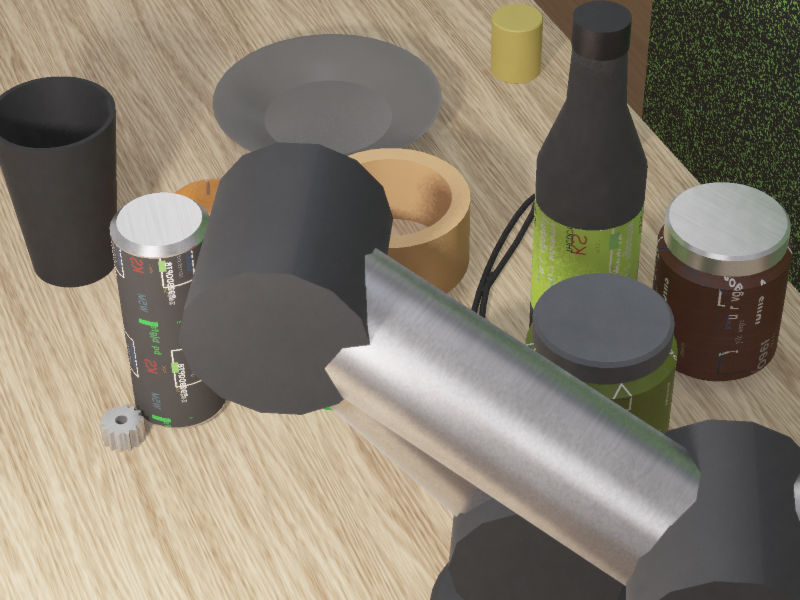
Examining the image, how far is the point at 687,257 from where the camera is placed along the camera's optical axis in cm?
102.8

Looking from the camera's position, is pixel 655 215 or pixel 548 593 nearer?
pixel 548 593

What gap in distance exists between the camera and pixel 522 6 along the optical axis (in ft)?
4.271

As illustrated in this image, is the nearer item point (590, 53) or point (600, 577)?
point (600, 577)

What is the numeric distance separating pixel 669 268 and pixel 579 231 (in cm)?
6.7

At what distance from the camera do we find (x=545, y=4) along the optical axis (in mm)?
2788

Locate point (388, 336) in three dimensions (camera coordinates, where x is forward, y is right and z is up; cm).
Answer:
(75.1, -0.5, -1.5)

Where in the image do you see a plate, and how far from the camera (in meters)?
(328, 95), 1.293 meters

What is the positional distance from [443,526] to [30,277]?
1.072ft

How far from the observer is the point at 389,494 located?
1.017 m

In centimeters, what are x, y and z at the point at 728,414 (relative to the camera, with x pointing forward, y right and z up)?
(106.0, 18.6, -6.5)

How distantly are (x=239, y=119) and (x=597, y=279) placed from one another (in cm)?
39.0

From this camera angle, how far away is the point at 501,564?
0.833 meters

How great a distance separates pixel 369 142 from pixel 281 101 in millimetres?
78

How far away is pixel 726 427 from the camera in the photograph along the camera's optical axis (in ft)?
2.484

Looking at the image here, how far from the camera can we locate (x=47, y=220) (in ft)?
3.636

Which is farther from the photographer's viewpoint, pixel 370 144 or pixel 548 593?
pixel 370 144

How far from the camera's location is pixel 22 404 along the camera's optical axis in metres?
1.073
